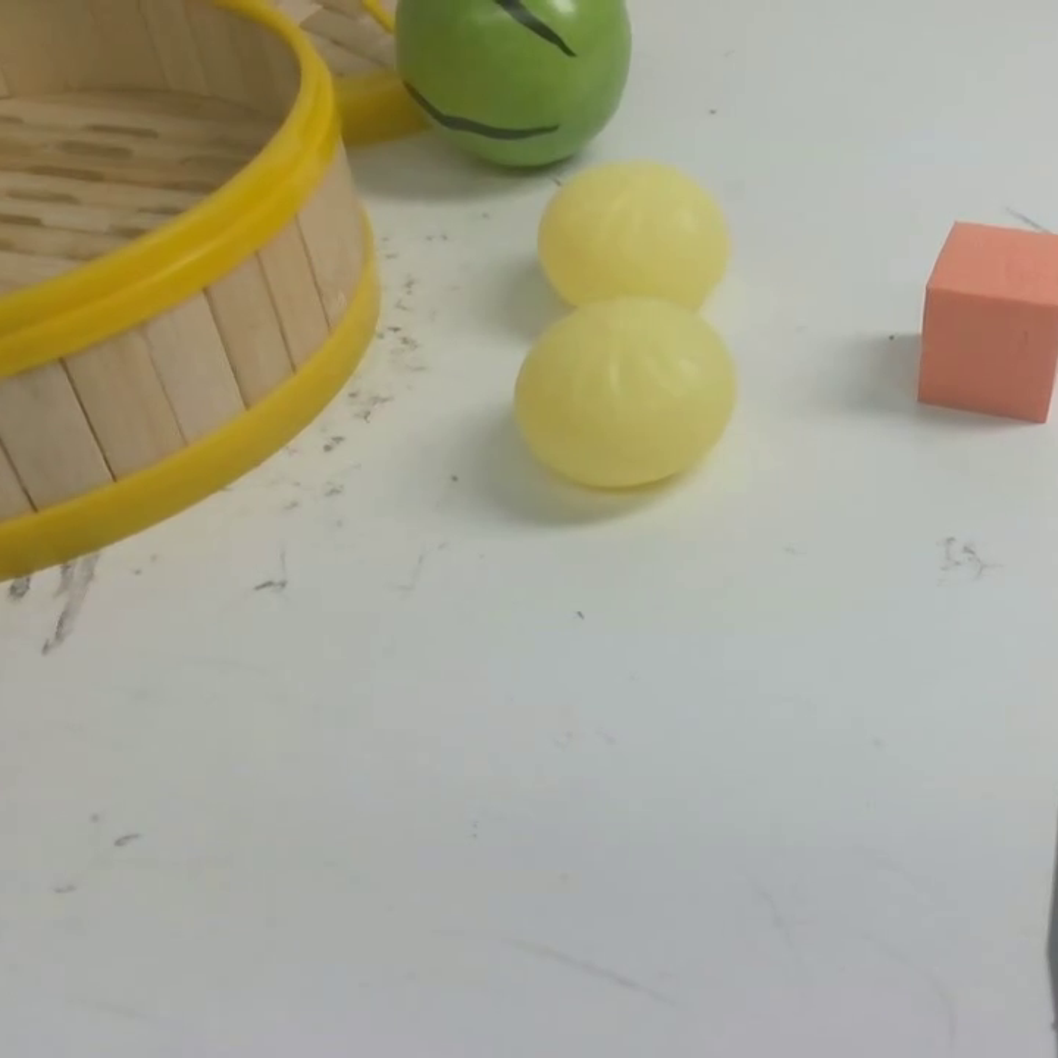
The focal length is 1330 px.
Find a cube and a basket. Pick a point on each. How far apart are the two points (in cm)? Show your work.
Cube: at (1002, 284), depth ≈ 33.6 cm
Basket: at (193, 244), depth ≈ 31.2 cm
Difference in the image plane ≈ 19.4 cm
Depth difference = 33.6 - 31.2 = 2.4 cm
Total distance = √(difference in the image plane² + depth difference²) = √(19.4² + 2.4²) = 19.5 cm
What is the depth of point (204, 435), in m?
0.339
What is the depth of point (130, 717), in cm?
29.4
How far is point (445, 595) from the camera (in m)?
0.317
